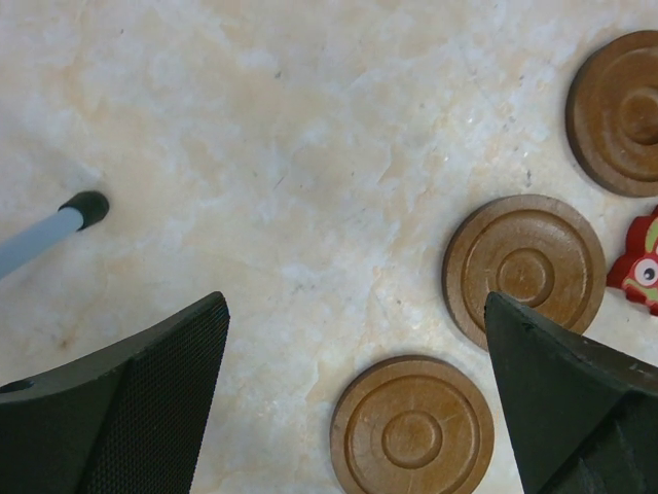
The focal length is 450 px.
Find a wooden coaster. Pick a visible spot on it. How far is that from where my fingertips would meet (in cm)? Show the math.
Where the fingertips would meet: at (355, 304), depth: about 14.9 cm
Wooden coaster: at (647, 108), depth: about 29.9 cm
Forward = object depth - fingertip depth = 29.9 - 14.9 = 15.0 cm
Right of the fingertips: about 19.8 cm
Down from the fingertips: about -11.3 cm
Total distance = sqrt(forward^2 + right^2 + down^2) = sqrt(15.0^2 + 19.8^2 + (-11.3)^2) = 27.3 cm
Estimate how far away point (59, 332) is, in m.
0.275
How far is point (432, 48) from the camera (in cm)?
28.8
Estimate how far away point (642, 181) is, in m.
0.297
